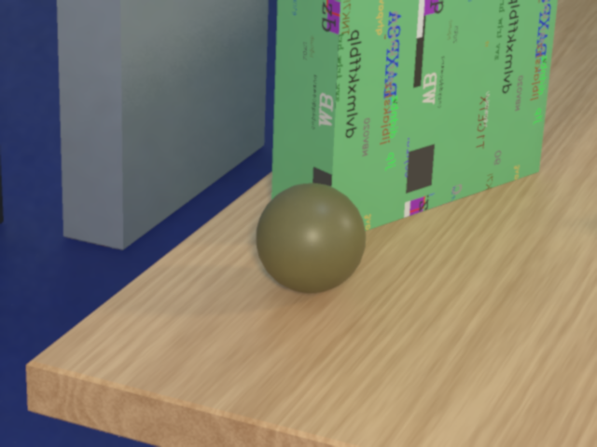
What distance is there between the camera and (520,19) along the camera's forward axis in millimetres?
953

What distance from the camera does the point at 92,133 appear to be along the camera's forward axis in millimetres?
2600

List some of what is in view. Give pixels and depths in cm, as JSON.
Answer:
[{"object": "ball", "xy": [311, 237], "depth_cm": 80.4}]

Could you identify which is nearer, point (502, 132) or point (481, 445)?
point (481, 445)

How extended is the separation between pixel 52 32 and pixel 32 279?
56.79 inches

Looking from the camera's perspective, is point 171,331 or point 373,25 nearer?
point 171,331

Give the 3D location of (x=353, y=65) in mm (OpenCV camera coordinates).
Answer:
(31, -90, 865)

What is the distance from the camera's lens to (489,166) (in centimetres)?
98.1

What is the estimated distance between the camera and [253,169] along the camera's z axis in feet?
9.990

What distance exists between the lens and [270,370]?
75.9 centimetres

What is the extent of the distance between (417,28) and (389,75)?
0.108ft

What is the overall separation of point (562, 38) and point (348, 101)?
0.492 m

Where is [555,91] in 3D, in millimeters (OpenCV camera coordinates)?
(199, -102, 1179)

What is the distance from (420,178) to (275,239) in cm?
15.8

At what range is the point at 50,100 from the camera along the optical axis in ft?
11.092

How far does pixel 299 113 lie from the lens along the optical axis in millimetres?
891

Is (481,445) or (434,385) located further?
(434,385)

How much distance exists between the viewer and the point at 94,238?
8.791 feet
